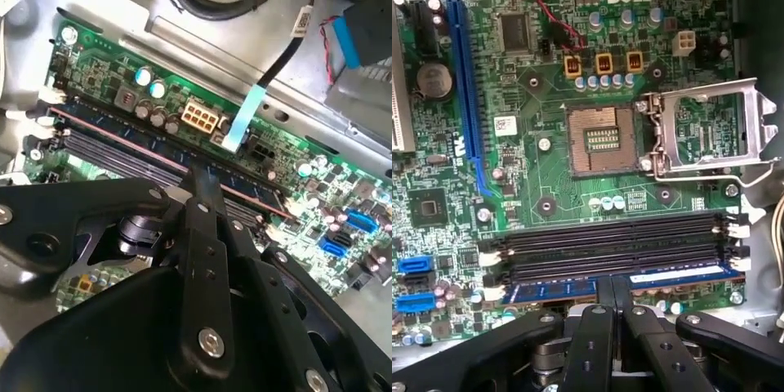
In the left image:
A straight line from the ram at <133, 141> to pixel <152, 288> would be 0.101 m long.
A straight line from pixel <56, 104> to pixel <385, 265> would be 0.231 m long.
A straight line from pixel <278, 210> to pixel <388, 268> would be 0.104 m long.
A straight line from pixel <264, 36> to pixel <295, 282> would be 0.139 m long.
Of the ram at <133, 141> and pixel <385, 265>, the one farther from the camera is pixel <385, 265>.
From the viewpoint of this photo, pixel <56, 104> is 0.165 m away.
